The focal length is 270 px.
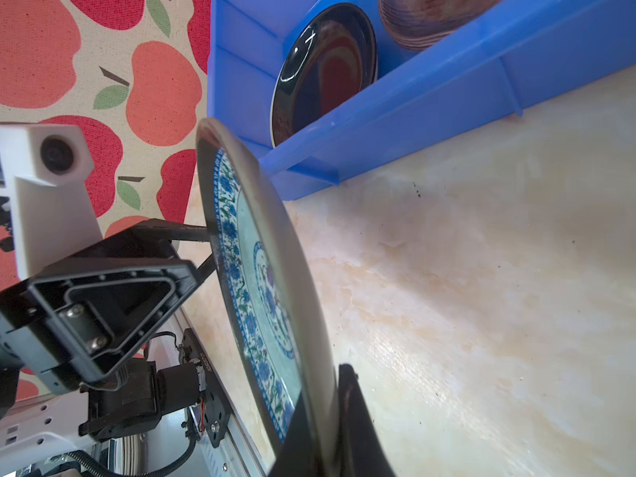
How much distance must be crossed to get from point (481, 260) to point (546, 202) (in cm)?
5.0

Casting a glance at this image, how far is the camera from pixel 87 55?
1.558 ft

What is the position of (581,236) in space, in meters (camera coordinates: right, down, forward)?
(0.147, -0.001, 0.143)

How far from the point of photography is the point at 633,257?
0.13 metres

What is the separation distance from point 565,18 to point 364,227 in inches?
7.11

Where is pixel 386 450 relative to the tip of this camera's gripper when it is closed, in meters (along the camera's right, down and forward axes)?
(0.054, 0.115, 0.126)

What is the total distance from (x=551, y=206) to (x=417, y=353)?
13.0 centimetres

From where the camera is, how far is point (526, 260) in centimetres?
16.0

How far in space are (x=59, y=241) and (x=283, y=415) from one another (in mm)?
172

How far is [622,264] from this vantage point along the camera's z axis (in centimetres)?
13.1

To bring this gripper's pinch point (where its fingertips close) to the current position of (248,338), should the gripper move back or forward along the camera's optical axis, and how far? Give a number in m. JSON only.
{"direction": "forward", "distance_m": 0.077}

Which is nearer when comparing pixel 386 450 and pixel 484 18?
pixel 484 18

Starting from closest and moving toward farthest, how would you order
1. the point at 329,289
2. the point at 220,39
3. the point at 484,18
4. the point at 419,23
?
the point at 484,18 < the point at 419,23 < the point at 329,289 < the point at 220,39

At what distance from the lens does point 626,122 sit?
131 mm

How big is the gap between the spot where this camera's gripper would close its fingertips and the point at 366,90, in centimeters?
12.6

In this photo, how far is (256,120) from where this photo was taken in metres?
0.32

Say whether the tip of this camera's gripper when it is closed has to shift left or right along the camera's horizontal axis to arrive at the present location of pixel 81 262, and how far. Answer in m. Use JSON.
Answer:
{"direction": "left", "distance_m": 0.130}

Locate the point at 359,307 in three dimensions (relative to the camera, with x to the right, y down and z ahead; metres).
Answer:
(0.040, 0.060, 0.250)

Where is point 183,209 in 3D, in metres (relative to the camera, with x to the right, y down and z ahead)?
(-0.329, -0.068, 0.671)

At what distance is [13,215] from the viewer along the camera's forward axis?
0.513ft

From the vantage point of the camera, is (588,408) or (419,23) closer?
(588,408)

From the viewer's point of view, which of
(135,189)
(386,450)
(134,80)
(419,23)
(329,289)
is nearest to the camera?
(419,23)

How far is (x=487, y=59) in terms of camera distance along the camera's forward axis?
10.3 cm

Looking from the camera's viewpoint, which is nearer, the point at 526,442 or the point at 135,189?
the point at 526,442

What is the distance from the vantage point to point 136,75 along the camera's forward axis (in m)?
0.52

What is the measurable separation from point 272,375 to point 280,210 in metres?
0.11

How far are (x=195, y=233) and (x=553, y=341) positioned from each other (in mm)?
236
